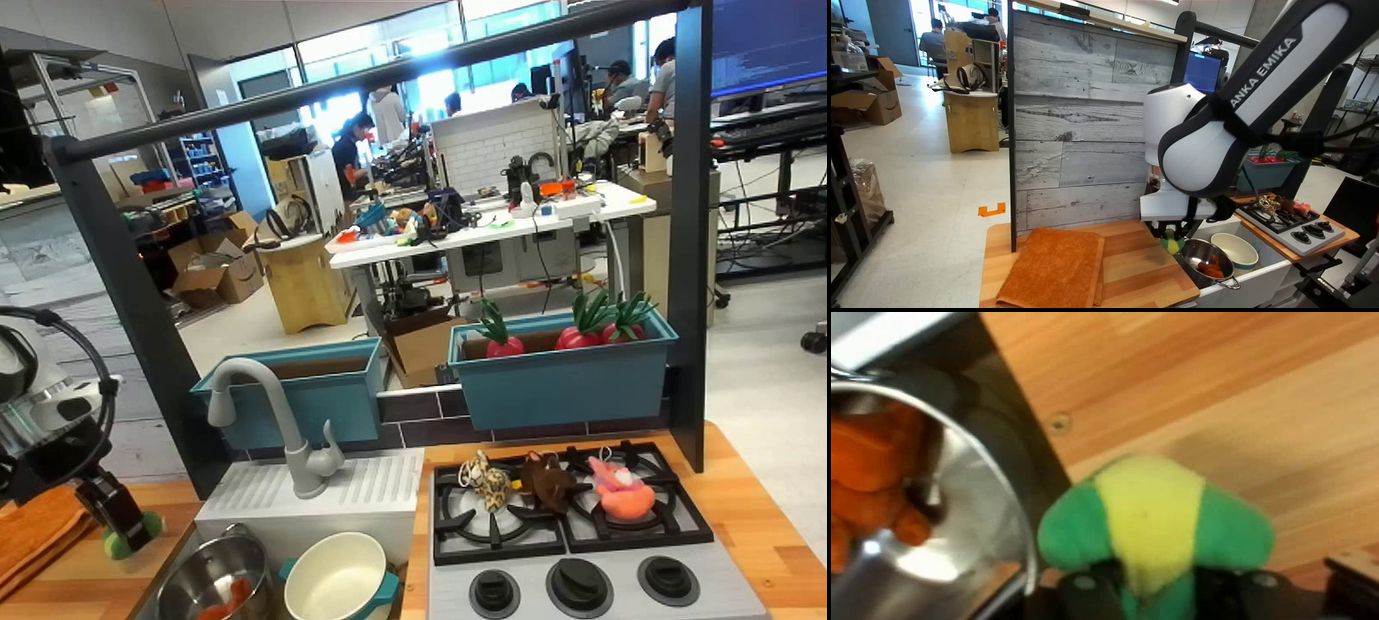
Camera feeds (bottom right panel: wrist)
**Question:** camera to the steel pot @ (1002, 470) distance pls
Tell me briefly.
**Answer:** Measured from the camera, the steel pot @ (1002, 470) is 20.6 cm away.

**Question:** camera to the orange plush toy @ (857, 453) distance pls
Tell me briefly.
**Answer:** From the viewpoint of this photo, the orange plush toy @ (857, 453) is 23.4 cm away.

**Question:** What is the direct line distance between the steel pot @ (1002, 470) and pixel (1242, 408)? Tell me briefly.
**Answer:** The vector from the steel pot @ (1002, 470) to pixel (1242, 408) has a length of 8.2 cm.

